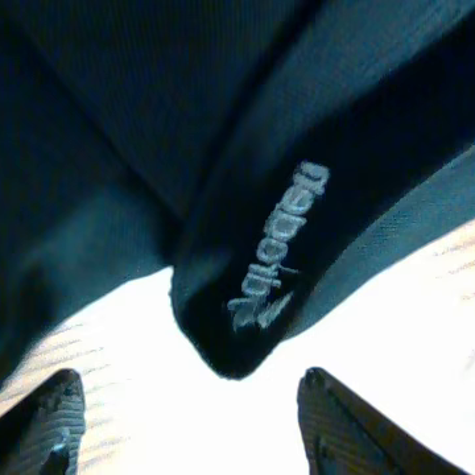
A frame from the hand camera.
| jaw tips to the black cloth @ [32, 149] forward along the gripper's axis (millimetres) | 26 |
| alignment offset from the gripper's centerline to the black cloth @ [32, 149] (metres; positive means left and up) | [0.036, 0.047] |
